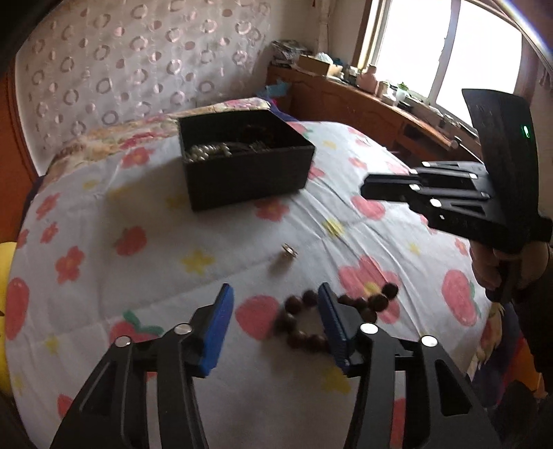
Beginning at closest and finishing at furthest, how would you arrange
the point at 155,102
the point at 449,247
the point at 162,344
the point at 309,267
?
the point at 162,344 < the point at 309,267 < the point at 449,247 < the point at 155,102

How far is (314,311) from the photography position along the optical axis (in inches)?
5.86

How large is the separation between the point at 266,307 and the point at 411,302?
134 mm

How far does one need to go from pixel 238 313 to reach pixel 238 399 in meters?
0.06

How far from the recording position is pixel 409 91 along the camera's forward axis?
1.19 metres

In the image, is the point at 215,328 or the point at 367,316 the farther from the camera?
the point at 367,316

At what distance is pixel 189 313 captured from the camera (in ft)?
0.44

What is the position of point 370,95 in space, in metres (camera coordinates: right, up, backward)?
(0.667, 0.988, -1.164)

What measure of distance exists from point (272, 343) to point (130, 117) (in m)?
2.06

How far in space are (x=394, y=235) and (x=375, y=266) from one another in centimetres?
6.0

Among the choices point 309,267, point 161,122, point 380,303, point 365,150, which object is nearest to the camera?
point 380,303

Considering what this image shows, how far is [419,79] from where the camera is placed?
1073mm

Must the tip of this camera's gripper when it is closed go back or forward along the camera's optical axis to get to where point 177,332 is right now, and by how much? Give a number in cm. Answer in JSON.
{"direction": "back", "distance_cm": 6.1}

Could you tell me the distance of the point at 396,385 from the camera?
11.2cm

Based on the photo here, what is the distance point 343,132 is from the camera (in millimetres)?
400

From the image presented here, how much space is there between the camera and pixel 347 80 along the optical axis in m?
1.39

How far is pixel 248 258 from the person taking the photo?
172mm

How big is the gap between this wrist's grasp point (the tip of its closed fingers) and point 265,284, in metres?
0.03

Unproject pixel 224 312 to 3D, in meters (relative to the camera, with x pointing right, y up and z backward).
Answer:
(-0.024, -0.037, -0.094)

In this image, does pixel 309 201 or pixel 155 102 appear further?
pixel 155 102

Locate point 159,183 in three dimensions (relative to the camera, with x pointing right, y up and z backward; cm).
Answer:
(-13.7, 6.1, -21.7)

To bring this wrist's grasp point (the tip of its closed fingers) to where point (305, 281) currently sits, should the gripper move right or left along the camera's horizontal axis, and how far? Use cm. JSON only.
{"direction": "right", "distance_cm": 2.4}

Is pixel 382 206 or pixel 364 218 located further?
pixel 382 206

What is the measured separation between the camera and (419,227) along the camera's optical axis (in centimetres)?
23.6

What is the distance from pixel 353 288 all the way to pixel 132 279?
183 millimetres

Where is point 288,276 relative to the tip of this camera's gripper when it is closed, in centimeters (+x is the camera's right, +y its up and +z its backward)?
(1.0, 0.2, -3.6)

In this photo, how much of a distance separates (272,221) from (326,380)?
14.6cm
